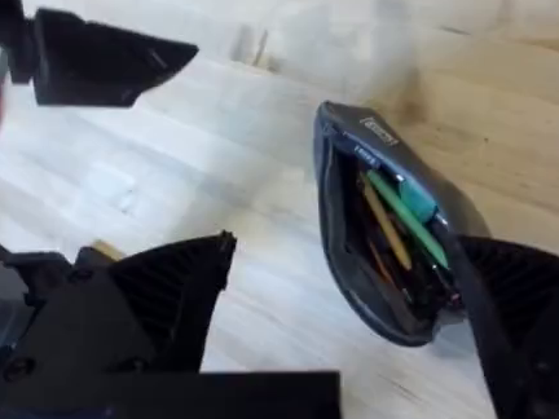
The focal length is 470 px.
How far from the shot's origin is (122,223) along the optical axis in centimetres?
63.6

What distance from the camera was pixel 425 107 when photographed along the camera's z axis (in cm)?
44.5

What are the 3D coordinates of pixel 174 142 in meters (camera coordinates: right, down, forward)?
(-0.129, -0.083, 0.604)

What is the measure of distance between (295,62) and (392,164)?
0.212 m

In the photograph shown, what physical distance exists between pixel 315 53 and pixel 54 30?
0.317 meters

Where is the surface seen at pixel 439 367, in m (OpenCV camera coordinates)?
(0.145, 0.145, 0.421)

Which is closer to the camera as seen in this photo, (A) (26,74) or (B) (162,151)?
(A) (26,74)

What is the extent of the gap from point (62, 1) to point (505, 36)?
2.081 ft

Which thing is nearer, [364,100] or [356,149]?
[356,149]

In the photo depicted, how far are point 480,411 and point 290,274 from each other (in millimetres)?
222

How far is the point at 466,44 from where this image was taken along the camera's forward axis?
0.429m

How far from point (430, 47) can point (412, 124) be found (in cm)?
7.8

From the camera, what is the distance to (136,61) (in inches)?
10.33

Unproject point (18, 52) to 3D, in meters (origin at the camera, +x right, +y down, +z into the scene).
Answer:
(-0.136, -0.083, 0.264)

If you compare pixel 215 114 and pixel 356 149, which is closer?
pixel 356 149

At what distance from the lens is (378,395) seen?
0.448 metres

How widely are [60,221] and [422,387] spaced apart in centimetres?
53.0

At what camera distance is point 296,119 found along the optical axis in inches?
20.37

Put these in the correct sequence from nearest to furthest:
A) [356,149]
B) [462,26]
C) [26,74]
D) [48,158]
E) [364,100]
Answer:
[26,74] < [356,149] < [462,26] < [364,100] < [48,158]

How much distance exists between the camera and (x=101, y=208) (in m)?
0.657

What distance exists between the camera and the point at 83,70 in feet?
0.809

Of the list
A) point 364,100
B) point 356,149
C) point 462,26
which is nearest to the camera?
point 356,149

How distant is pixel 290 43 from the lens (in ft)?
1.738
